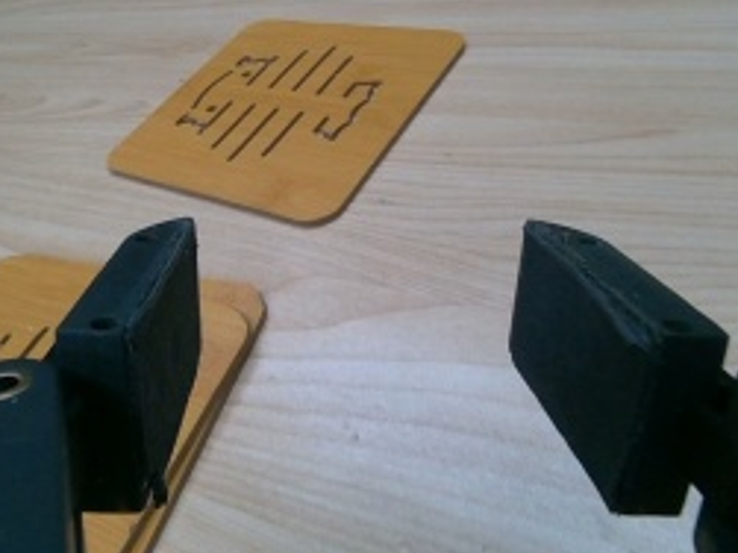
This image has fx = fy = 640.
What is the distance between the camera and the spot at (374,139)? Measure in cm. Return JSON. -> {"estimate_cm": 27.4}
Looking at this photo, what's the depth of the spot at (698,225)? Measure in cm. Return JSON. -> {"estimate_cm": 21.6}
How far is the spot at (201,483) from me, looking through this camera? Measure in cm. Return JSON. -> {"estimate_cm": 18.9}
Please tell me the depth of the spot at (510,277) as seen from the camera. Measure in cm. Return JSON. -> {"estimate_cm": 21.6}
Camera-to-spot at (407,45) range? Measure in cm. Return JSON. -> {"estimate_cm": 31.8}
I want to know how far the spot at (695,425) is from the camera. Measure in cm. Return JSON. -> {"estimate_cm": 8.0}
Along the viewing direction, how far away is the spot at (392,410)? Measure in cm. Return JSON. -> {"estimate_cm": 19.3}
